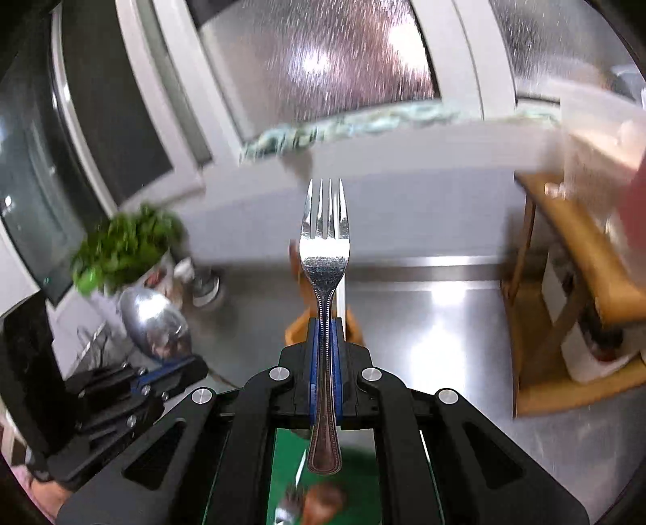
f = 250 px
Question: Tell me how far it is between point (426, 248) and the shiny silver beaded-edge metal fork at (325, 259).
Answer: About 298 mm, straight-line.

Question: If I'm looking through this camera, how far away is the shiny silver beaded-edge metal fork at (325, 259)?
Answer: Maybe 124 mm.

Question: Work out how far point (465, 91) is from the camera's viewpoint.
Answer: About 224 mm.

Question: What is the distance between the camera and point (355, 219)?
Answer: Maybe 381 mm.

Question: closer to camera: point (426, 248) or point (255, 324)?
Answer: It's point (426, 248).

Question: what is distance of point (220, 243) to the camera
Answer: Point (220, 243) sits about 530 mm away.

